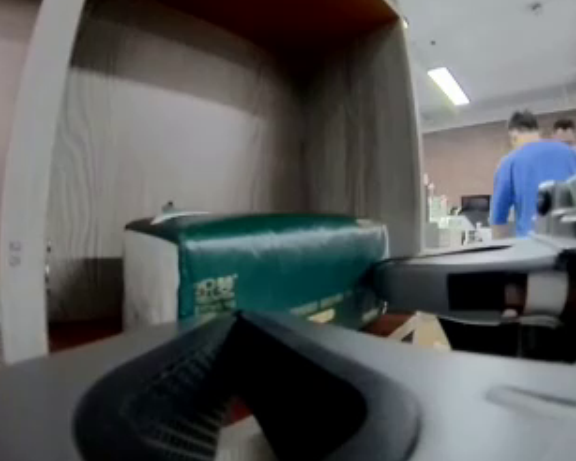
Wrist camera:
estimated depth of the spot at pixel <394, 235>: 9.7 in
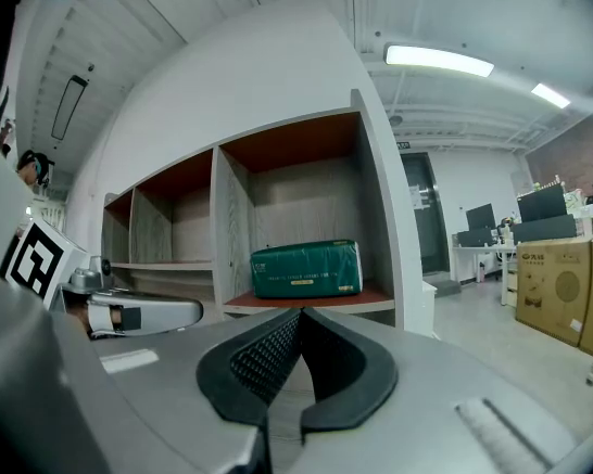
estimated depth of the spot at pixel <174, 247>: 17.4 in
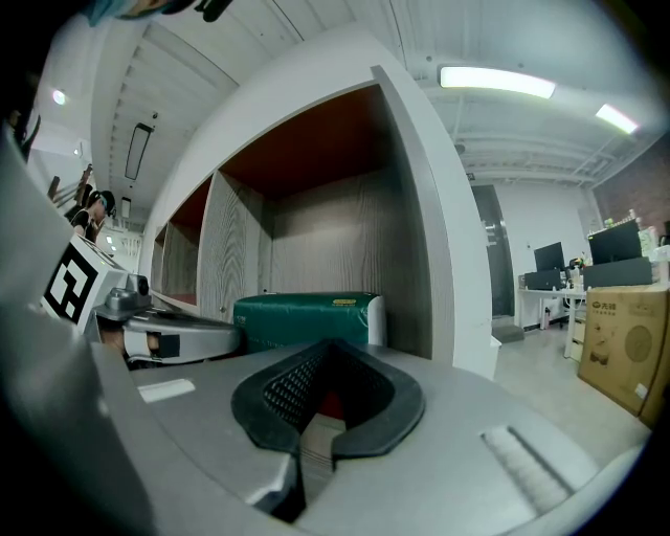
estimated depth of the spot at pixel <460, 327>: 6.3 in
